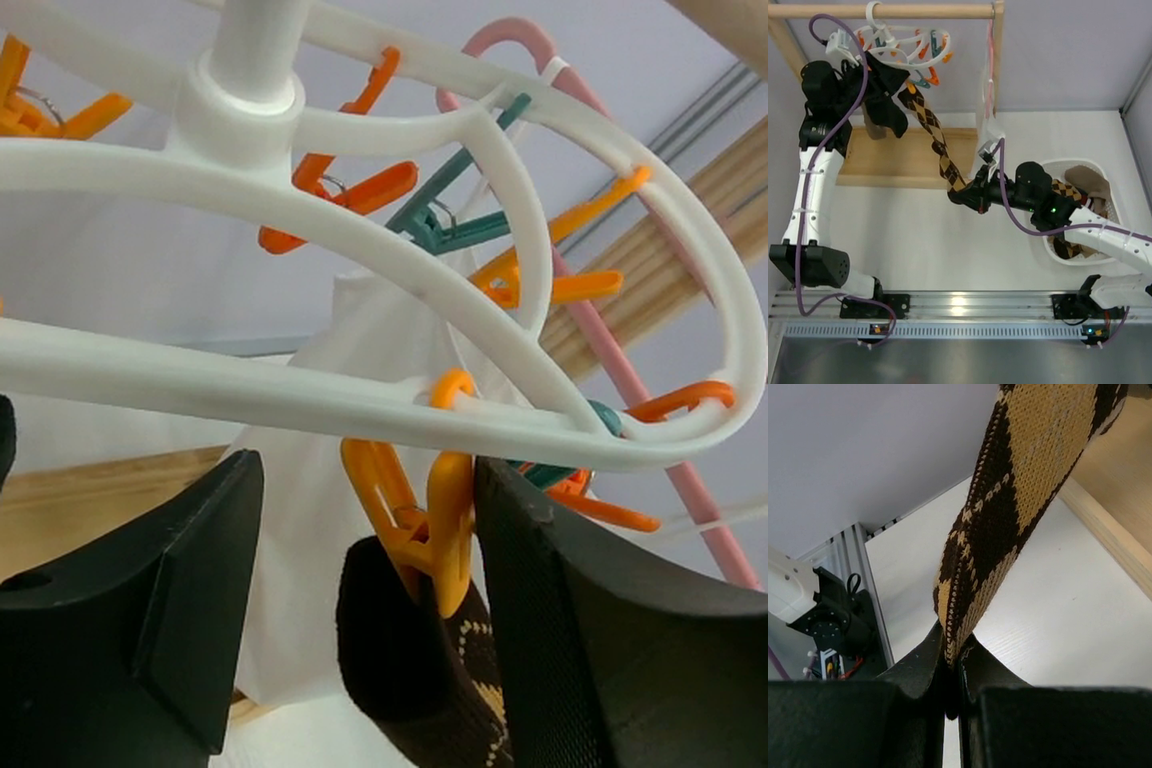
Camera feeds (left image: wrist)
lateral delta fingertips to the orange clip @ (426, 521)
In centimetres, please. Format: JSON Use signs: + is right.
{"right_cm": 1.4}
